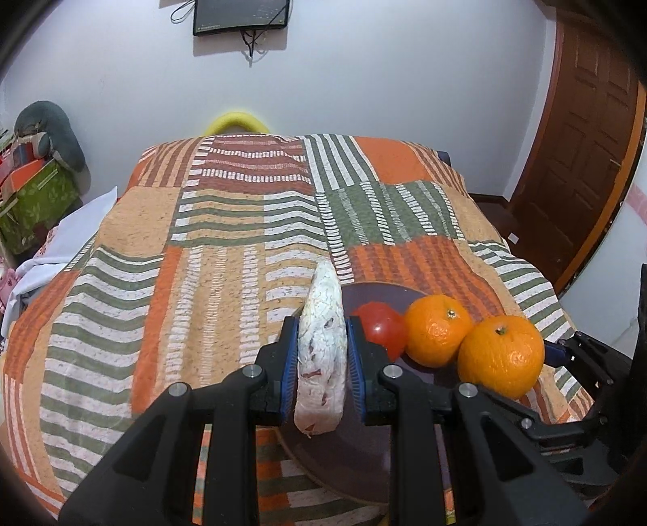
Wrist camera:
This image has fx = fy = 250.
Operator: the depth at the spot at 486,230 (meters)? Reply in plain English.
Robot: Measured from the camera, the spot at 486,230 is 0.370 meters away.
Operator: Estimate the distance from the camera to the spot at 450,113. Use meters. Reply in plain English.
Robot: In camera coordinates, the spot at 450,113 has a depth of 1.149 meters.
Operator: the spot at 514,215 further from lens than the spot at 324,455
True or false?
Robot: True.
Operator: Work out how far the spot at 372,208 is from the camera's viewpoint. Use meters. Reply in plain English.
Robot: Looking through the camera, the spot at 372,208 is about 0.334 meters away.
Operator: Quick one: depth of the spot at 383,314 (meters)? Reply in plain English.
Robot: By my estimate, the spot at 383,314 is 0.171 meters from the camera.
Operator: How far is the spot at 366,456 from where the picture was taken (meters)? Reply in plain English.
Robot: The spot at 366,456 sits 0.125 meters from the camera.
Operator: What distance separates the spot at 486,230 from the spot at 366,456 (meters)? Reply in plain English.
Robot: The spot at 366,456 lies at a distance from the spot at 486,230 of about 0.400 meters.
